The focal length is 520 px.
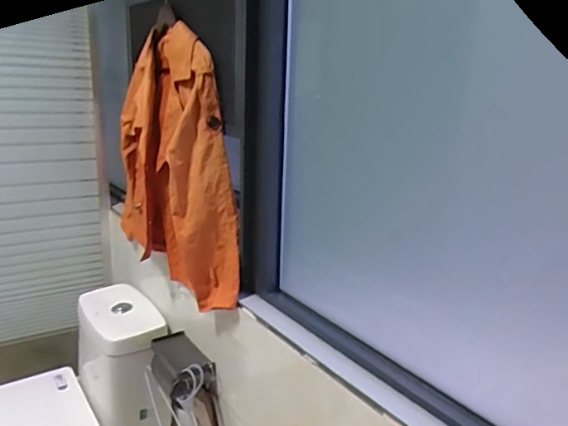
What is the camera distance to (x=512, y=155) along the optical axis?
7.274ft

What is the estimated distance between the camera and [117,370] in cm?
131.9

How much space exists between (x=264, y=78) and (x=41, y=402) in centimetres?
109.1

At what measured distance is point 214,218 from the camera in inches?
43.63

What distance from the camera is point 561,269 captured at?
2.16 meters

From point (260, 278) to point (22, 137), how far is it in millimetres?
879

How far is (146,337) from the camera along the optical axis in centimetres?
131.3

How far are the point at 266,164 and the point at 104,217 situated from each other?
880mm

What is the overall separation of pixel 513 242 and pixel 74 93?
1799 mm

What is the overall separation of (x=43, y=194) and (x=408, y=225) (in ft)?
4.74

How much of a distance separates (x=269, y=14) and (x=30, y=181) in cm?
98.7

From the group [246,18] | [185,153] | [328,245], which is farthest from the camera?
[328,245]

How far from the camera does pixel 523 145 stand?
2.20m

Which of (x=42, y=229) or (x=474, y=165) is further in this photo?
(x=474, y=165)

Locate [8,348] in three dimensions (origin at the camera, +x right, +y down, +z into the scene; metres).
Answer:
(-0.903, 0.444, 1.705)

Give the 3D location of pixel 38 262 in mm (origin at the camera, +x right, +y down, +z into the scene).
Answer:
(-790, 158, 1672)

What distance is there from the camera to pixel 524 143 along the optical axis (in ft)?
7.22

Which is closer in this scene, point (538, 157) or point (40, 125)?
point (40, 125)

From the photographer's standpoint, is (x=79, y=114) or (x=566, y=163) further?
(x=566, y=163)

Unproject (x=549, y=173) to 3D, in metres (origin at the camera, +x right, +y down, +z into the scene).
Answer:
(1.130, -0.167, 2.213)

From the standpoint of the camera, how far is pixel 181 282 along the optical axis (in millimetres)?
1300

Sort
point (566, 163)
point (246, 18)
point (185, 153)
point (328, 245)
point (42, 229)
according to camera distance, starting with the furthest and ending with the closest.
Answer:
point (566, 163), point (42, 229), point (328, 245), point (185, 153), point (246, 18)

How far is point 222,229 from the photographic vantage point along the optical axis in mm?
1115
